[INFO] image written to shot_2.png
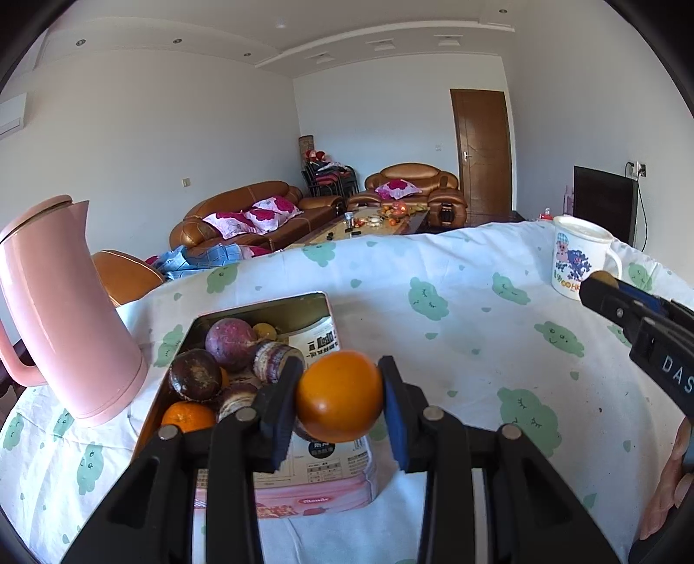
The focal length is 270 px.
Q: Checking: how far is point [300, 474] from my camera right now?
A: 14.6 centimetres
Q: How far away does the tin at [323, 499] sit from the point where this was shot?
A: 10.3 centimetres
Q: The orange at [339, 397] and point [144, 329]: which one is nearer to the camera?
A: the orange at [339, 397]
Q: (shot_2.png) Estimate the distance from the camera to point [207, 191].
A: 256.7 centimetres
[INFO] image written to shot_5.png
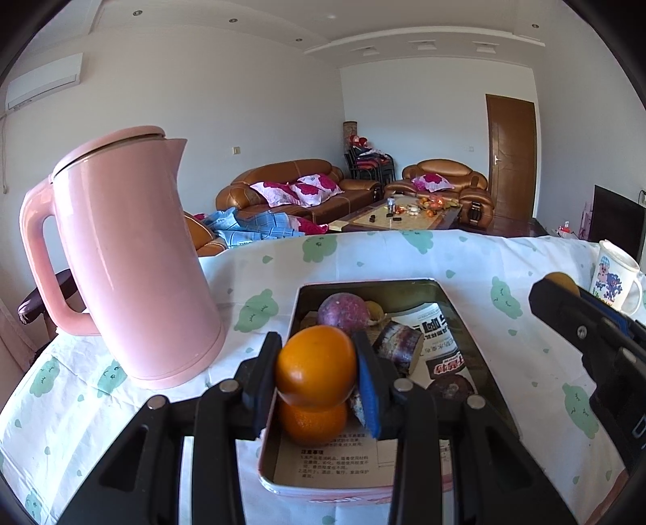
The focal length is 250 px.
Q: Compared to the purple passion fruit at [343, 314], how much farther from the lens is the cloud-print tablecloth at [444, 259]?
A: 8.1 centimetres
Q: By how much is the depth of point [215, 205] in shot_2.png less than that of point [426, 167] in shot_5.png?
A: 87.0 centimetres
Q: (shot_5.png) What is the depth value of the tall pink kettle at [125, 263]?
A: 15.3 centimetres
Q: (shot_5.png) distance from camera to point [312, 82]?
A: 308.4 centimetres
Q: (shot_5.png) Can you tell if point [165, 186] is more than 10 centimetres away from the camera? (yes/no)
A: yes
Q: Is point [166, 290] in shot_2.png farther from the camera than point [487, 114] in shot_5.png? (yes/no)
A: no
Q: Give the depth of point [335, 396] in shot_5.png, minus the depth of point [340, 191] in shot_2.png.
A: -365.7 centimetres
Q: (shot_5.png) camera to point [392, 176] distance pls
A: 390.1 centimetres
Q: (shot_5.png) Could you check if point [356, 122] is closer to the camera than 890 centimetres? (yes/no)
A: yes
